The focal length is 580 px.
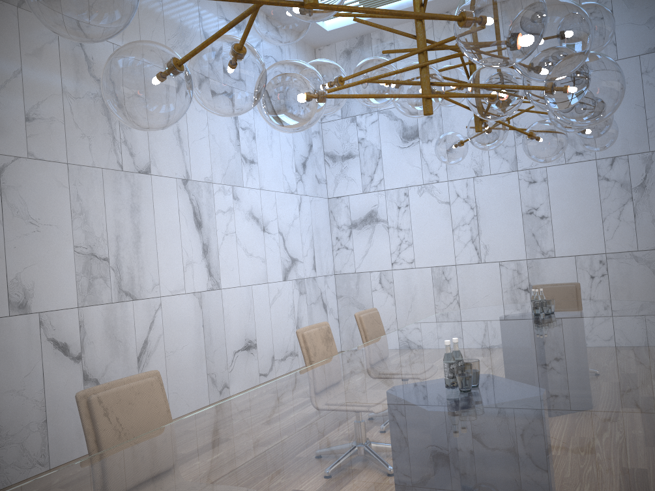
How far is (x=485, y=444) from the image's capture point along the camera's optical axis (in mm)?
1800

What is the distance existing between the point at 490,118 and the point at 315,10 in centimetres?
109

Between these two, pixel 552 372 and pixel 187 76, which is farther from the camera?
pixel 552 372

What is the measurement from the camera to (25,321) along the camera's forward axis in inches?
178

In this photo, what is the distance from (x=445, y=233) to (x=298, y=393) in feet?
20.3

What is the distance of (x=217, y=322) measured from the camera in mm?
6629

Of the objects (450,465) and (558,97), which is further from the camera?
(558,97)

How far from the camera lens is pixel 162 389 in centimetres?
282

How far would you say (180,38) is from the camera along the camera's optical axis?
6.51 m

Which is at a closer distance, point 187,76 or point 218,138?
point 187,76

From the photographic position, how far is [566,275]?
25.7 ft

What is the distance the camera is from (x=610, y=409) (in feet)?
6.72

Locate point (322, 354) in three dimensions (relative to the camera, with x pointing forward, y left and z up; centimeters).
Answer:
(422, 3, -80)

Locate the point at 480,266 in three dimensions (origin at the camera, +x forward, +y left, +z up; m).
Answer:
(8.36, -2.21, -0.30)

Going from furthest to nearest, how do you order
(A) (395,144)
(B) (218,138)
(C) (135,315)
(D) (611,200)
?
(A) (395,144), (D) (611,200), (B) (218,138), (C) (135,315)

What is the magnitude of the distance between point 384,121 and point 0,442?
22.0 ft

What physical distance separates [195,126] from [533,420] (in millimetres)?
5473

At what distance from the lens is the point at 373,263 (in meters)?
9.11

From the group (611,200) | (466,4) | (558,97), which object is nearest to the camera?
(466,4)

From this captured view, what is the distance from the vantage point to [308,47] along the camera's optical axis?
30.7 feet

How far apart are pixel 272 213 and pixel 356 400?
18.2ft

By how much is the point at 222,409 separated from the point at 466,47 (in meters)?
1.78

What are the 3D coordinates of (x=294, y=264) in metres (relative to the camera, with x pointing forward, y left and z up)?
(8.29, 0.48, -0.27)
